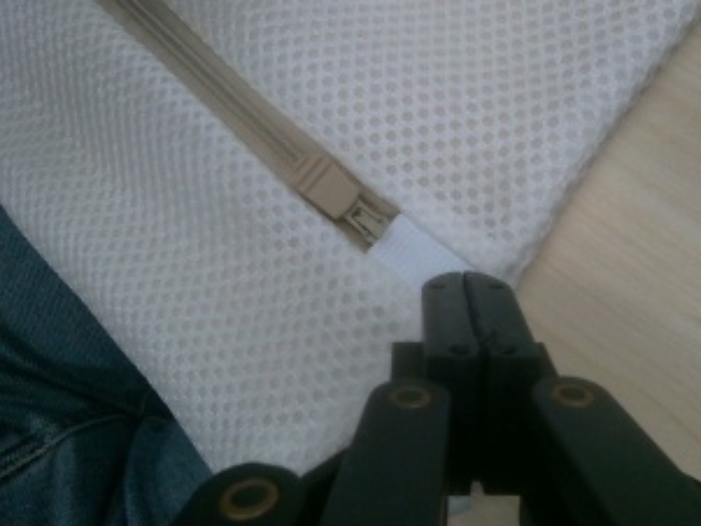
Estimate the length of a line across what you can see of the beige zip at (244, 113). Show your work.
Physical size ≈ 1.2 cm
Endpoints: (231, 128), (260, 95)
Size in the image = √((260 − 231)² + (128 − 95)²) = 44 px
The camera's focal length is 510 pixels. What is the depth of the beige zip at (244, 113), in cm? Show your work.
Depth = focal length × physical size / size in the image = 510 × 1.2 / 44 = 13.9 cm
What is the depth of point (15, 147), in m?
0.149
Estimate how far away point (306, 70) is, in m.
0.134
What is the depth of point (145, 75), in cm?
13.7
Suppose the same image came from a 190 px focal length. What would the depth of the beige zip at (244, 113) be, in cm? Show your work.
Depth = focal length × physical size / size in the image = 190 × 1.2 / 44 = 5.2 cm
